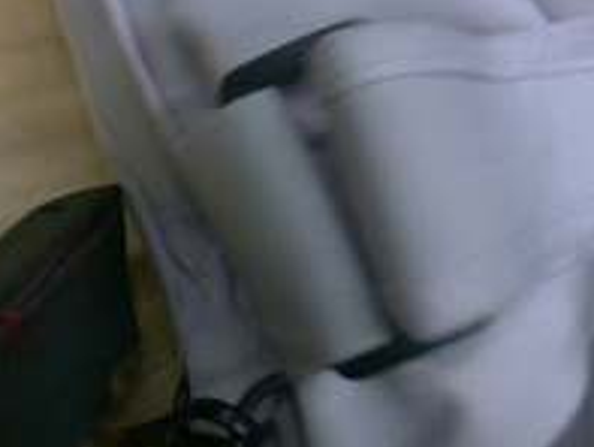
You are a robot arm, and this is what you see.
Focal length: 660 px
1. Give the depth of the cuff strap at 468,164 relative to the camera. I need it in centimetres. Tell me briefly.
Maybe 8.6 centimeters.
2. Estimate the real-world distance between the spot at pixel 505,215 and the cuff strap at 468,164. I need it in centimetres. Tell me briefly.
0.9 centimeters
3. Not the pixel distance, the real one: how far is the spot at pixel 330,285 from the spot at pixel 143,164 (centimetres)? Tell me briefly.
Just about 3.3 centimeters.
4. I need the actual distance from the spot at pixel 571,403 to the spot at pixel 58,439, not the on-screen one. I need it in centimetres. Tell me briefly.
~5.9 centimeters
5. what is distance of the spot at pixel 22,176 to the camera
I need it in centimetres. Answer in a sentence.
It's roughly 10.6 centimeters from the lens.
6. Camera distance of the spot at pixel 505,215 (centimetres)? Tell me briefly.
About 8.8 centimeters from the camera.
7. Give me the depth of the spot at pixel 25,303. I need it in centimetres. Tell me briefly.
6.8 centimeters or so.
